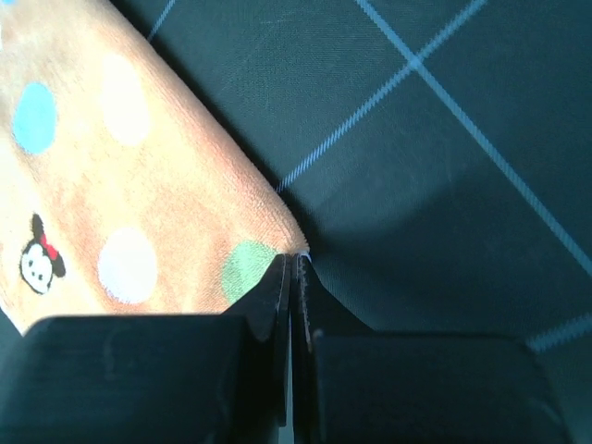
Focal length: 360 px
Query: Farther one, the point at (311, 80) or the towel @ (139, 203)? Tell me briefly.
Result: I think the towel @ (139, 203).
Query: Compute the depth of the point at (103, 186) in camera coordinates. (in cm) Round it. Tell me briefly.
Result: Close to 21 cm.
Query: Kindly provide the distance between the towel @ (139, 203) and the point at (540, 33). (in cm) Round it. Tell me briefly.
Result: My estimate is 19 cm.
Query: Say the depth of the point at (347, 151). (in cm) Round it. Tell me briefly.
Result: Approximately 14 cm.
